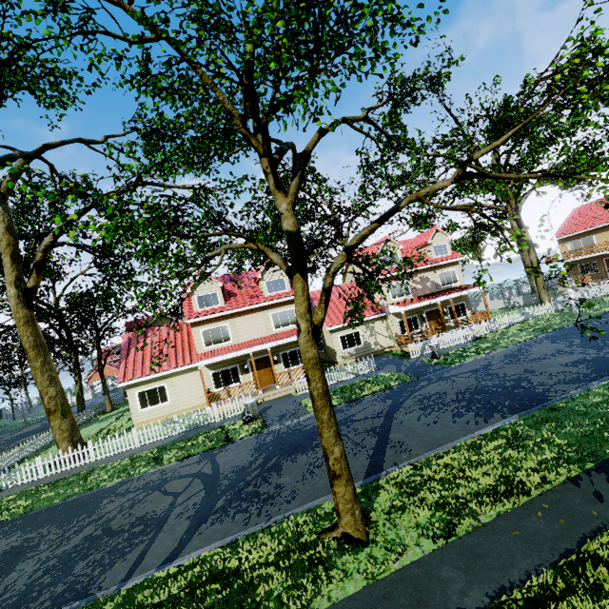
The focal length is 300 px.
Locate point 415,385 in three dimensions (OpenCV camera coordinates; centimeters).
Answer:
(563, 413, 1545)

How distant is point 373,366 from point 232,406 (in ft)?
31.3

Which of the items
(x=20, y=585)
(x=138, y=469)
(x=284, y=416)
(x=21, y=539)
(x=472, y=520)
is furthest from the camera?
(x=284, y=416)

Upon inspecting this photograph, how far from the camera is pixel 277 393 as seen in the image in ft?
64.7

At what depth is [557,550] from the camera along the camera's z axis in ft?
15.9

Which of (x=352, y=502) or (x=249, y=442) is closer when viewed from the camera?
(x=352, y=502)

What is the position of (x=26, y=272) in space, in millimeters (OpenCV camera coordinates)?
(-21680, -2483, 23719)

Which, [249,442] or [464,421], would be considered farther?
[249,442]

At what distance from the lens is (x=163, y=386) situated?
21125 millimetres

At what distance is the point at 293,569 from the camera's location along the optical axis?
5.77m

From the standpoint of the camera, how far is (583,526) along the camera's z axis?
203 inches

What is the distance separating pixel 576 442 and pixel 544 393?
401 cm

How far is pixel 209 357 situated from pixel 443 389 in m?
13.7

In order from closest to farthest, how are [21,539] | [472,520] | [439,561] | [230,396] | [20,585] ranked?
[439,561] → [472,520] → [20,585] → [21,539] → [230,396]

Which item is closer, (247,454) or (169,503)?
(169,503)

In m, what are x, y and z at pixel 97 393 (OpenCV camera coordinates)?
(-42.40, 18.23, 62.38)

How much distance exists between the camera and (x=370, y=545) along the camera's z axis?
19.4 feet

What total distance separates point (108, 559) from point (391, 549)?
23.3 feet

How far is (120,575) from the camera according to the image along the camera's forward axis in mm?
7039

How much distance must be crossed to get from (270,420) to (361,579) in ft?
35.5

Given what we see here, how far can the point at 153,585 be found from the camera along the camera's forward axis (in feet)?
20.6

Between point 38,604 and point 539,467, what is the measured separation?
11576 millimetres

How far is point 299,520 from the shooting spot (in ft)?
23.8
